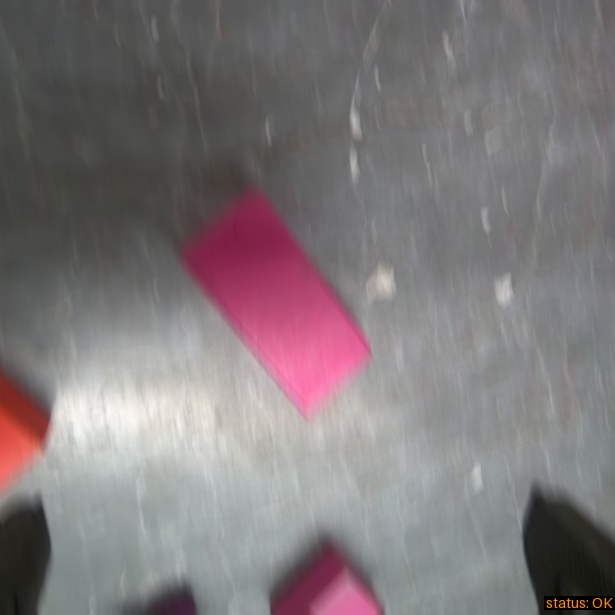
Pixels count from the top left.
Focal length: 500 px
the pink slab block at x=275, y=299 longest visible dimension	0.061 m
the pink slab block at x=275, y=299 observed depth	0.145 m
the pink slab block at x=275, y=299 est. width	0.028 m
